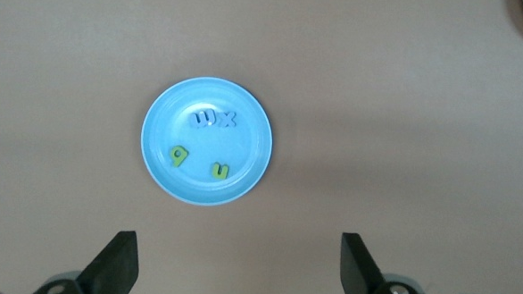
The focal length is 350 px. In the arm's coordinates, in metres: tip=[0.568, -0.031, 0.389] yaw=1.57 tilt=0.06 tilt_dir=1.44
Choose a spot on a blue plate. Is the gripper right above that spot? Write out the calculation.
Blue plate: at (207, 131)
Going straight down, the gripper lands at: (241, 137)
Error right in the picture ≈ -0.052 m
Error up in the picture ≈ 0.011 m
Picture right, in the arm's axes = (cos(yaw), sin(yaw)) = (cos(1.57), sin(1.57)) = (0.001, 1.000)
Picture up, in the arm's axes = (-sin(yaw), cos(yaw)) = (-1.000, 0.001)
Move = error right * picture right + error up * picture up = -0.052 * (0.001, 1.000) + 0.011 * (-1.000, 0.001) = (-0.011, -0.052) m
Target = tip + move = (0.568, -0.031) + (-0.011, -0.052) = (0.557, -0.083) m
Length of the move = sqrt((-0.011)^2 + (-0.052)^2) = 0.053 m
Lined up (within 0.02 m)? 0.053 >= 0.02, so no
